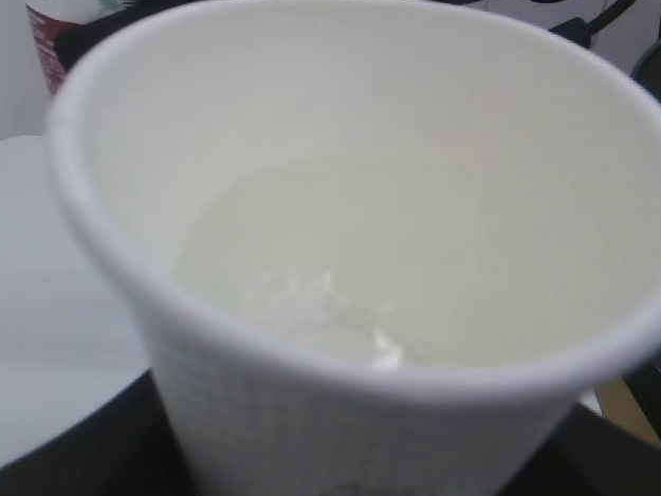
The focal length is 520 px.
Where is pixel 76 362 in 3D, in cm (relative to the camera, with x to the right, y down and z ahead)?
(-16.8, 7.5, 35.0)

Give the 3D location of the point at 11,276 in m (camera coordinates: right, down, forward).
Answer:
(-0.248, 0.022, 0.409)

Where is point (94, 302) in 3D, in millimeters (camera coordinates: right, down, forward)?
(-174, 41, 389)

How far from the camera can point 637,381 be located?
32.6 cm

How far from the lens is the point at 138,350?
1.176 feet

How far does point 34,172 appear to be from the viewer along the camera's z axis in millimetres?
521

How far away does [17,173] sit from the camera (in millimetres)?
519

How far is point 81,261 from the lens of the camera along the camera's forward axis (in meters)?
0.42

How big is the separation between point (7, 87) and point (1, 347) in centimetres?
29.6

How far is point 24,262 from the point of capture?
1.379ft

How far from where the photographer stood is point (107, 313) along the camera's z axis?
0.38 meters

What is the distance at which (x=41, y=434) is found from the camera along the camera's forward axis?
0.31 metres

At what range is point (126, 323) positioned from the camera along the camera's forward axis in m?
0.37
